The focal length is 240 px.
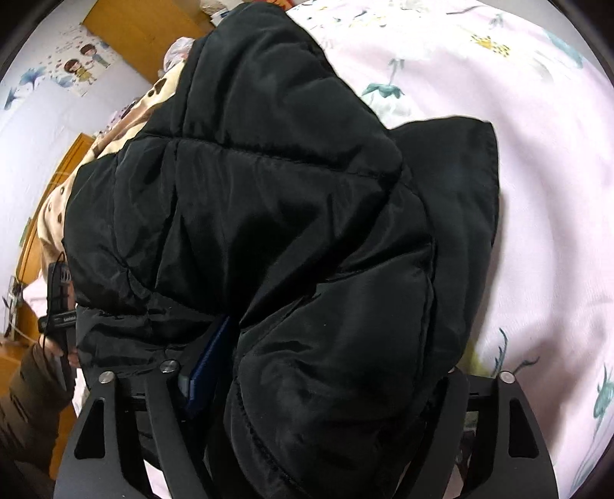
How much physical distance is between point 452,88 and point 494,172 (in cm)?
9.0

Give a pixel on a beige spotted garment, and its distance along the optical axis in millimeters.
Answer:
(124, 127), 642 millimeters

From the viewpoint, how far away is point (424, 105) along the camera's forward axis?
0.136 m

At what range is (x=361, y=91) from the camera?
0.174m

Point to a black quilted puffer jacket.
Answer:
(275, 215)

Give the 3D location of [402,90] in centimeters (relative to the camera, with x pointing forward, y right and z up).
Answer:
(15.1, 7.8, 13.2)

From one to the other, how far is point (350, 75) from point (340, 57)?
0.050 m

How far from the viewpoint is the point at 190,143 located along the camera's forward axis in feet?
0.337

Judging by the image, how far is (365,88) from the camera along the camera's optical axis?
0.173m

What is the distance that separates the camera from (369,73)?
6.97 inches

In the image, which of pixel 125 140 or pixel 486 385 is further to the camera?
pixel 125 140

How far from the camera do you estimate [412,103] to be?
0.142 metres

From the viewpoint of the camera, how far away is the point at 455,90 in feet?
0.387

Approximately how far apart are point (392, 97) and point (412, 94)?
1.7 cm

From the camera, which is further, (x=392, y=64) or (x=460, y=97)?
(x=392, y=64)

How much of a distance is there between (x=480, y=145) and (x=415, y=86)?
9.9cm

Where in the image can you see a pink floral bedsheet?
(537, 192)

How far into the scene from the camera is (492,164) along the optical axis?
0.085 m

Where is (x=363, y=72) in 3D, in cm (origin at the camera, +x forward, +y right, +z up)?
(18.1, 5.6, 17.6)

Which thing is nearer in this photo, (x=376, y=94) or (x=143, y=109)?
(x=376, y=94)
